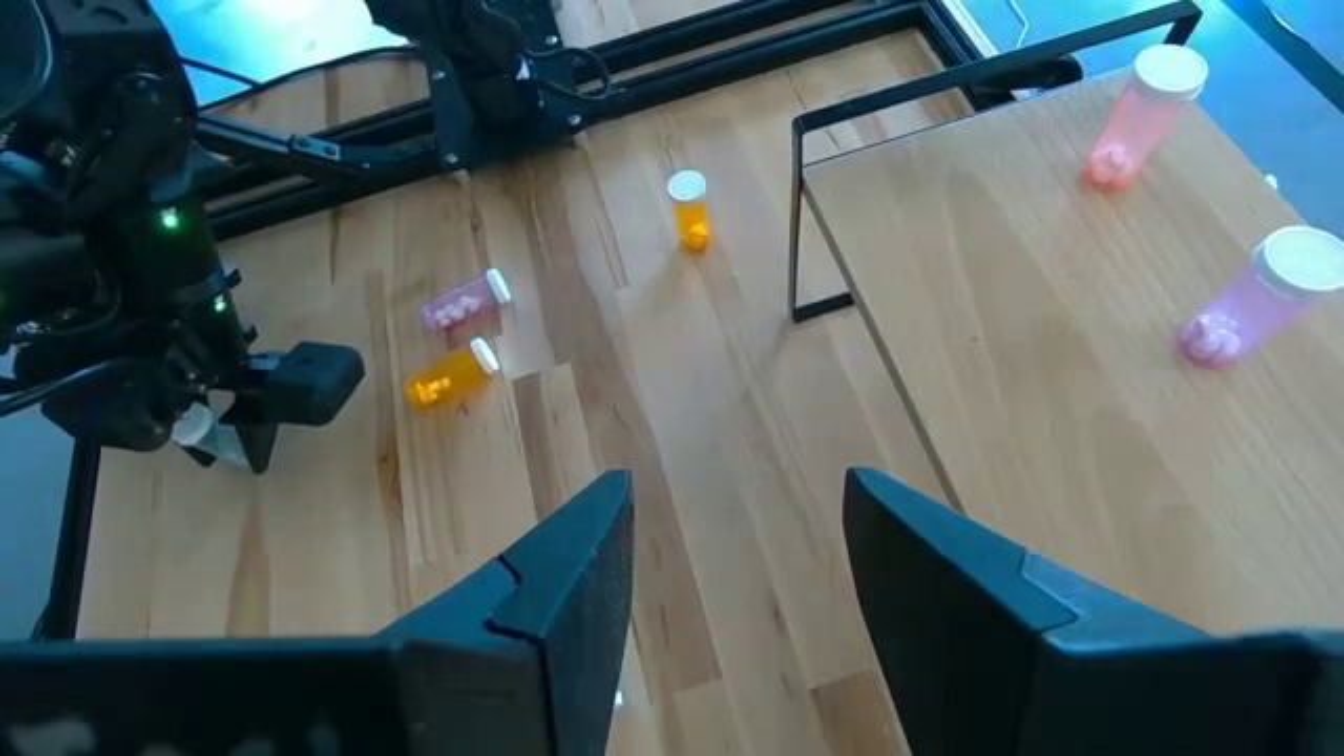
If the robot picked up the pink bottle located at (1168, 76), which way would it have to carry it in the image to reach the cap located at (1298, 253), down or up?
A) up B) down
-> B
is the pink bottle more than 5 cm across
A) Yes B) No
-> B
Horizontal centring check: should the cap located at (1298, 253) move left or right, with the camera held still?
A) right B) left
-> B
